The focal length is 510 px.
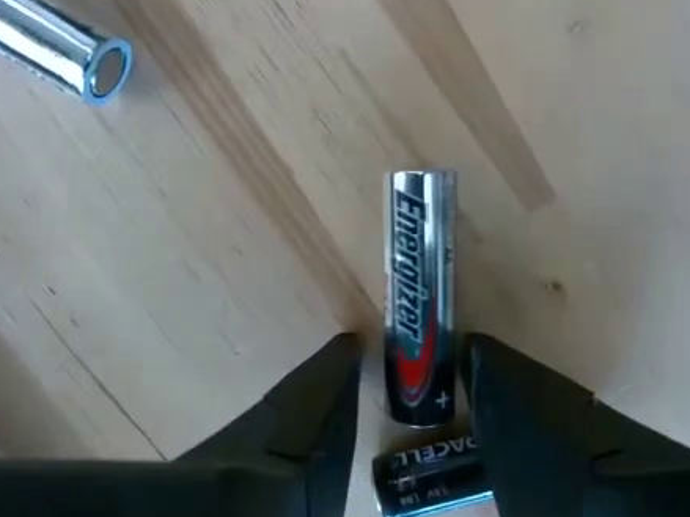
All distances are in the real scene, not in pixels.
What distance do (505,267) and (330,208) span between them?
3.5 centimetres

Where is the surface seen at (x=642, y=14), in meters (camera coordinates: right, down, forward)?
(0.054, -0.044, 0.089)

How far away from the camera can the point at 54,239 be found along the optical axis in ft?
0.324

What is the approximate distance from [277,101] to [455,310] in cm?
5.1

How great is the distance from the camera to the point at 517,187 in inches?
3.73

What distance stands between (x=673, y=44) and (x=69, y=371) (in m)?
0.131

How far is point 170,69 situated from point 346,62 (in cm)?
3.2

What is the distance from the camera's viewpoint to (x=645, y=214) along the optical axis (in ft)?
0.311

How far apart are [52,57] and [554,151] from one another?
0.090 metres

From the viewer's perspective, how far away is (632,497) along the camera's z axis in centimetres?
4.9

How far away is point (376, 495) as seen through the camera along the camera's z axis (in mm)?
106

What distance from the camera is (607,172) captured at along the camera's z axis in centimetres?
9.4

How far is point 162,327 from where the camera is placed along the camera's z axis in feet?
0.332

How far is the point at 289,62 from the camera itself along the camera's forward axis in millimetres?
92

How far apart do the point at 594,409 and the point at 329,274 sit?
51mm

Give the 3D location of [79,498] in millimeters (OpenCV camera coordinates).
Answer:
(-18, 17, 36)

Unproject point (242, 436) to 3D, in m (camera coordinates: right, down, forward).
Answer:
(-0.013, 0.022, 0.063)

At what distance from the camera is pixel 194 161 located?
0.096 meters
